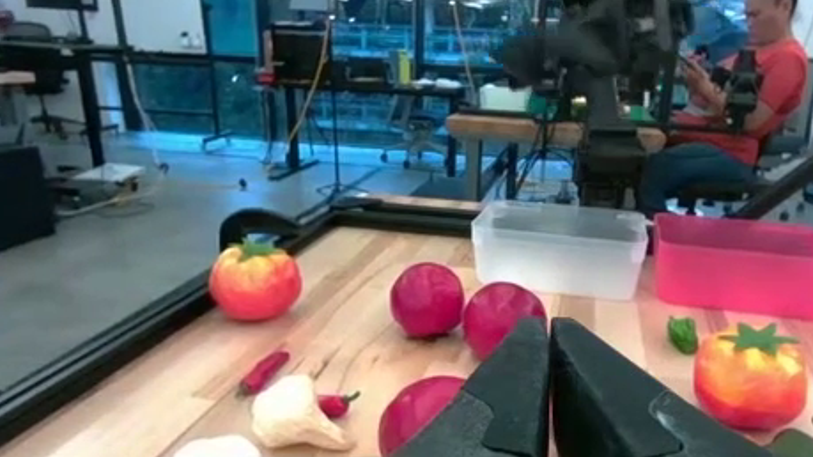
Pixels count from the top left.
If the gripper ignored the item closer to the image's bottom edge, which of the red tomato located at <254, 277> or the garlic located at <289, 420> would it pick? the red tomato
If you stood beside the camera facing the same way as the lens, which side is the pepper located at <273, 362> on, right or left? left
